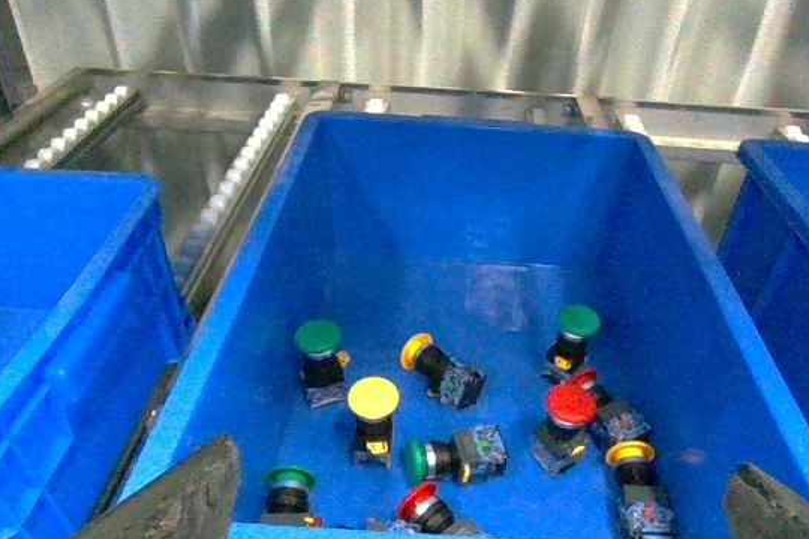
How big is the sideways gap from the hand to the yellow button located at <373, 400>, and which way? Measure in centimetres. Left by 5.1 cm.
How far are the fingers' ends from the red button located at <568, 403>? Measure in centimetres. About 38.3 cm.
tcp to the yellow button located at <373, 400> along the approach axis, how far
Measure in centimetres. About 30.0 cm.
